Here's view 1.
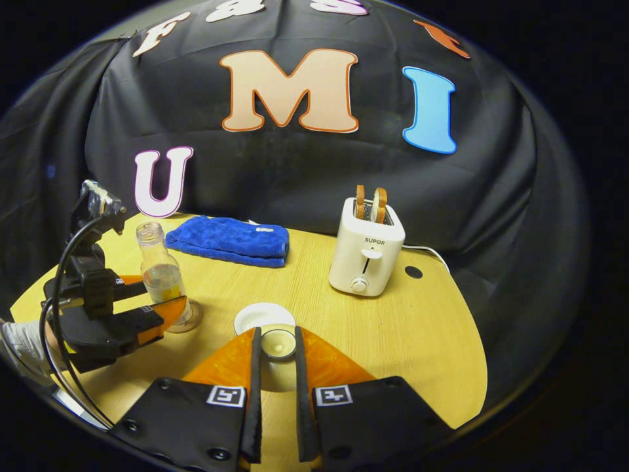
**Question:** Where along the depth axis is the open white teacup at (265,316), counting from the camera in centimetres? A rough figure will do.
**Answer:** about 28 centimeters

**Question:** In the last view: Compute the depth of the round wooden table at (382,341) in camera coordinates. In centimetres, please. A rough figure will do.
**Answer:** about 32 centimeters

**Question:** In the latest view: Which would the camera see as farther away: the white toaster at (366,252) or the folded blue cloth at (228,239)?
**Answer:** the folded blue cloth

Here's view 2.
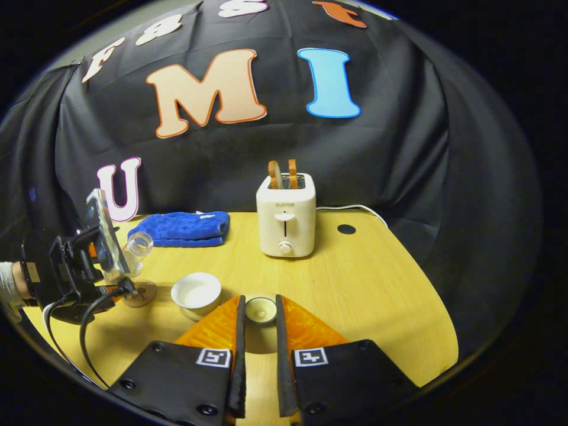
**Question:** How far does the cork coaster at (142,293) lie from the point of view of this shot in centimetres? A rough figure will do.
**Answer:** about 28 centimeters

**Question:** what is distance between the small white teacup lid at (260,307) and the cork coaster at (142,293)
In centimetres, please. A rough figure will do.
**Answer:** about 33 centimeters

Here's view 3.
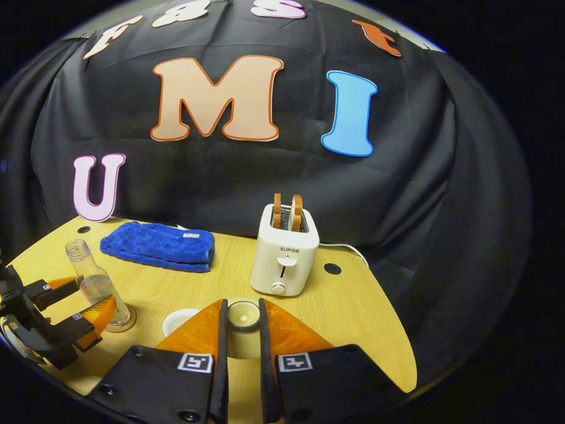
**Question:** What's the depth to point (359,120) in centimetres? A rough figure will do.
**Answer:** about 49 centimeters

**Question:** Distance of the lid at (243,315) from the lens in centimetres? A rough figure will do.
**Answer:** about 12 centimeters

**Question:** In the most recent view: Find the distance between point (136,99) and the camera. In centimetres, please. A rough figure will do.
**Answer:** about 40 centimeters

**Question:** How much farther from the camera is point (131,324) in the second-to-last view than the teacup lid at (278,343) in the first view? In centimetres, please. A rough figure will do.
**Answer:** 8 centimeters

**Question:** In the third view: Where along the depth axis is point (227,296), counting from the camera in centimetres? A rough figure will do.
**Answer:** about 38 centimeters

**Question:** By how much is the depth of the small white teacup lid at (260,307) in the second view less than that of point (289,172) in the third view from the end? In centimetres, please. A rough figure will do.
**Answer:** 48 centimeters

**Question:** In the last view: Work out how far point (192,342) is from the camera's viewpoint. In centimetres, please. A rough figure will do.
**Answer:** about 7 centimeters

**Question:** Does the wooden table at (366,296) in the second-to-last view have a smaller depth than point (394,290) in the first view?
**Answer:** yes

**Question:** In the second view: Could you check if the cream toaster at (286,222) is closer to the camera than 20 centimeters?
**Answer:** no

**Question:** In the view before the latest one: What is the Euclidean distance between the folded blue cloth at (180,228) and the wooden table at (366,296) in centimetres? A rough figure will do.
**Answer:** about 54 centimeters

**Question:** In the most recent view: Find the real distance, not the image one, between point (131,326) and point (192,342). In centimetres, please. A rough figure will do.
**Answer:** about 30 centimeters

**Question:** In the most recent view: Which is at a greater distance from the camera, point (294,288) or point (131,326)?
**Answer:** point (294,288)

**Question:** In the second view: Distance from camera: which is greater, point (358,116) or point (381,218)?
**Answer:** point (381,218)

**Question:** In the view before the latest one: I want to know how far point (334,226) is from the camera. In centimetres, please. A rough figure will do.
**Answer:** about 56 centimeters

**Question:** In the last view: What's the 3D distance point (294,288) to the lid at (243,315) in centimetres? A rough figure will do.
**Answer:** about 30 centimeters

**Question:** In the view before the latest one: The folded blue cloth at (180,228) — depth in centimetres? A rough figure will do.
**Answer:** about 53 centimeters

